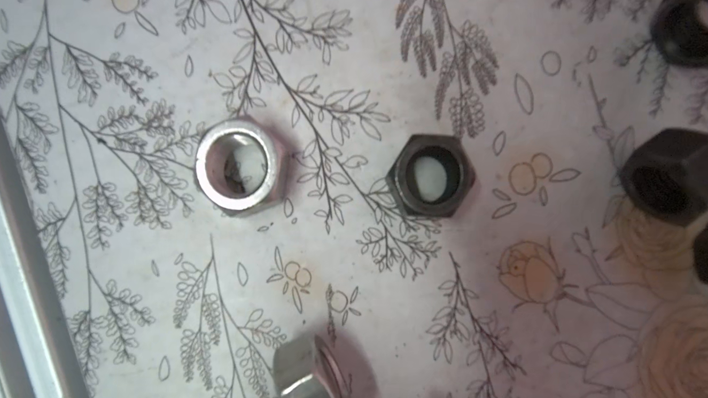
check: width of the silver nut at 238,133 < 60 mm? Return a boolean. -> true
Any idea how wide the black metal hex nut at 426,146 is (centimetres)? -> Something like 2 cm.
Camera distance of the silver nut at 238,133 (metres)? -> That's 0.10 m.
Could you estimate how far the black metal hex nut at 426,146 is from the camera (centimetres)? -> Looks like 10 cm.
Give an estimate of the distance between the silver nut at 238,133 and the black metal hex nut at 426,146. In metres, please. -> ~0.05 m
